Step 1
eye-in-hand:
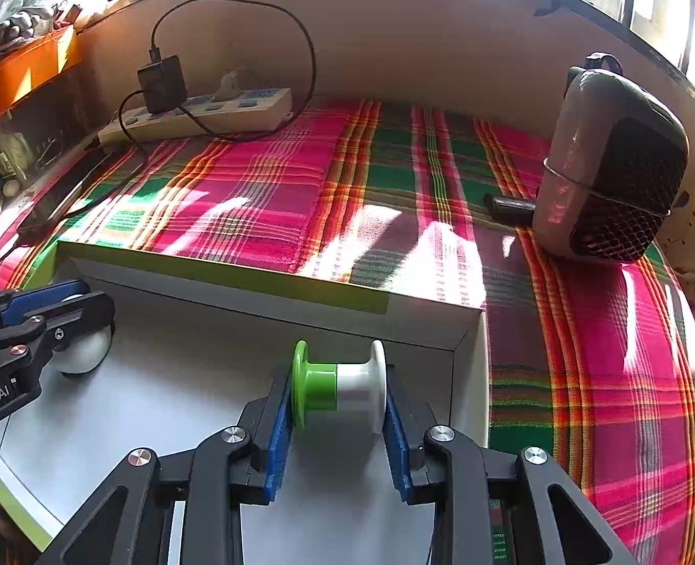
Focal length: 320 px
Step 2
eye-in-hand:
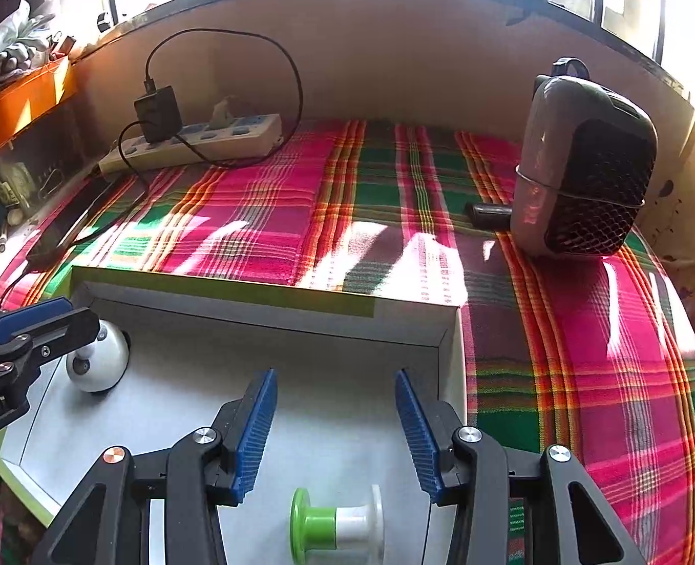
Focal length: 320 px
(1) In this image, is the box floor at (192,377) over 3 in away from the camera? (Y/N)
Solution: Y
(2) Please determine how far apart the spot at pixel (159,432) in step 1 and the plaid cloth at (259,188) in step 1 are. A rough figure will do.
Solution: 7 in
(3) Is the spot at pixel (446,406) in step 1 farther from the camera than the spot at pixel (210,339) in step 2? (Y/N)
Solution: N
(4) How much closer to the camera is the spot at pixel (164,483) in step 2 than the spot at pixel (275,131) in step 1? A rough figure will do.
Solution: 9 in
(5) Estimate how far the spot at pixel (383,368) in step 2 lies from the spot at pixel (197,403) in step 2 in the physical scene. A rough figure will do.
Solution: 4 in
